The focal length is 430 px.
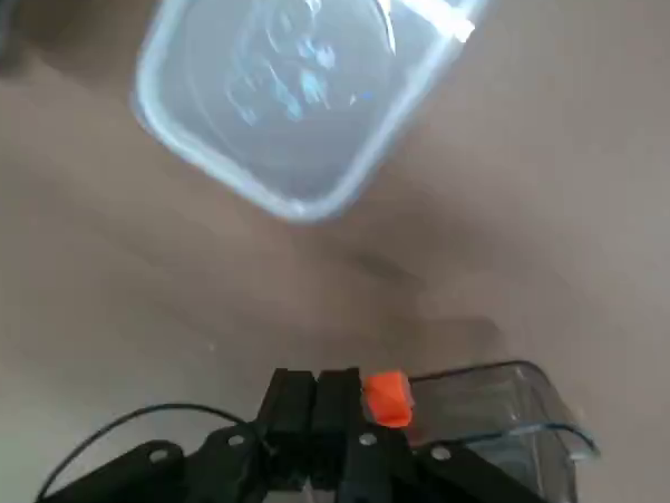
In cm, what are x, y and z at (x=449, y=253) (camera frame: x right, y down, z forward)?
(5.9, 0.1, 22.0)

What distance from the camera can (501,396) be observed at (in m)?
0.249

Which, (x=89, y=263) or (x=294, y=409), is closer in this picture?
(x=294, y=409)

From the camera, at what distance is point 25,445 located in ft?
0.981

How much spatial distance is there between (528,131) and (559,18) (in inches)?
1.81

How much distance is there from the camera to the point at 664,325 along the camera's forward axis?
0.224 m

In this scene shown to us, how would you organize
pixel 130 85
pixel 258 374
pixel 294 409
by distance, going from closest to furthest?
pixel 294 409, pixel 130 85, pixel 258 374

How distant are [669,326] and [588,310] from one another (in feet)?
0.148

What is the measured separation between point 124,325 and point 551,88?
257 millimetres

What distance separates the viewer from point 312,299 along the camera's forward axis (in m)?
0.237

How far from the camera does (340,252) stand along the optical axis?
226mm

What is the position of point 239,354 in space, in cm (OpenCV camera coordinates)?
(-5.7, 6.1, 25.5)

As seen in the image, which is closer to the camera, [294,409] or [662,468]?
[294,409]

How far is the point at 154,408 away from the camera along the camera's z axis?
27.7 cm

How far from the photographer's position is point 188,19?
0.191m

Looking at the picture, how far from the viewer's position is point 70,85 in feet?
0.678

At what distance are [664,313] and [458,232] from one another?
12.0 cm
